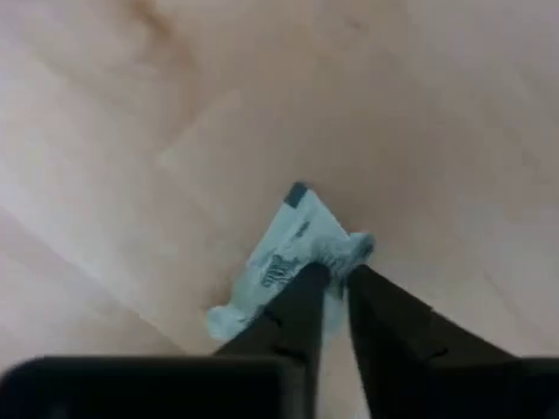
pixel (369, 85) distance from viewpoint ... 74 millimetres
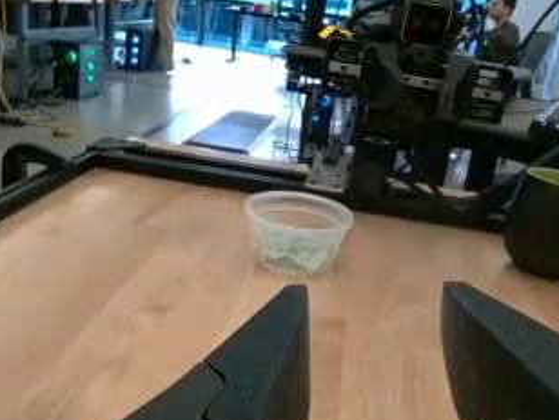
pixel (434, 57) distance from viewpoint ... 567 millimetres
